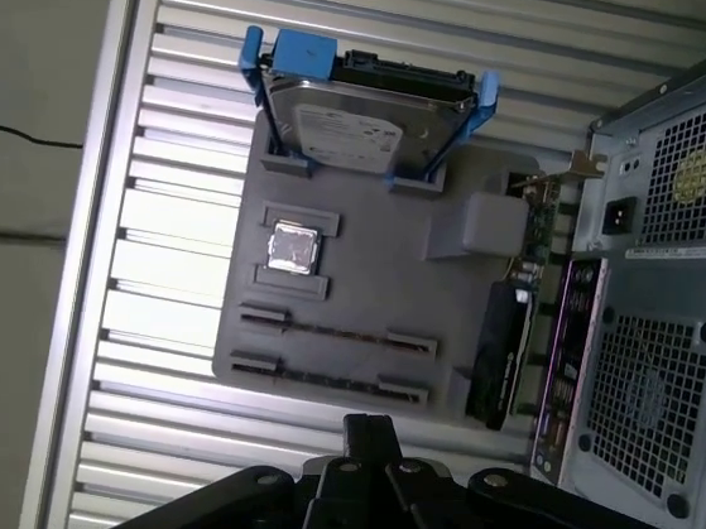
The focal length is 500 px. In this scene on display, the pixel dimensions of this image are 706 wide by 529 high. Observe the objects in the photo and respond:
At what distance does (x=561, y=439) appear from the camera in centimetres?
34.2

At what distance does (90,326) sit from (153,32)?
22.9 centimetres

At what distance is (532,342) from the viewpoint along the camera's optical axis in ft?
1.28

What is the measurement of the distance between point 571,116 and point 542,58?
0.05 meters

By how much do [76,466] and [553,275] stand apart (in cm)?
39.8

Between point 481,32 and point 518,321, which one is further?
point 481,32

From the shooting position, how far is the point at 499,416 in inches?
12.14

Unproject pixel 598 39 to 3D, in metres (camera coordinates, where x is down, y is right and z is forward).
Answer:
(-0.173, 0.188, 0.392)

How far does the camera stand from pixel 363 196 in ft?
1.23

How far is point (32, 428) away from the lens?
115.4cm

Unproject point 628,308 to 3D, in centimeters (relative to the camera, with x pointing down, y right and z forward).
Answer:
(2.6, 16.3, 30.0)

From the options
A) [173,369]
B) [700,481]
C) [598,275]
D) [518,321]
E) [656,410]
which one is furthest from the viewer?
[173,369]

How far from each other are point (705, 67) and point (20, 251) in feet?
4.32

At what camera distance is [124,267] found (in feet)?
1.22

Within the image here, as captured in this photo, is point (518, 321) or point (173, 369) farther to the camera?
point (173, 369)

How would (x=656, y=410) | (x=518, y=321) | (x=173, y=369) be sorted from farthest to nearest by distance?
(x=173, y=369)
(x=518, y=321)
(x=656, y=410)

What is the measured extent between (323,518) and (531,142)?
361mm

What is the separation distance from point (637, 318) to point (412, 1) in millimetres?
277

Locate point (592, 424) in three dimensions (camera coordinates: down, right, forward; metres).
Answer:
(0.100, 0.149, 0.312)

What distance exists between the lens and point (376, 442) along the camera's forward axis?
13.7 centimetres

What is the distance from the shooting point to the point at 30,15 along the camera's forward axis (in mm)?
1149

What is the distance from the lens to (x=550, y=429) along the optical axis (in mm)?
359

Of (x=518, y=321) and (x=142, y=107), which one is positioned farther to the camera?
(x=142, y=107)
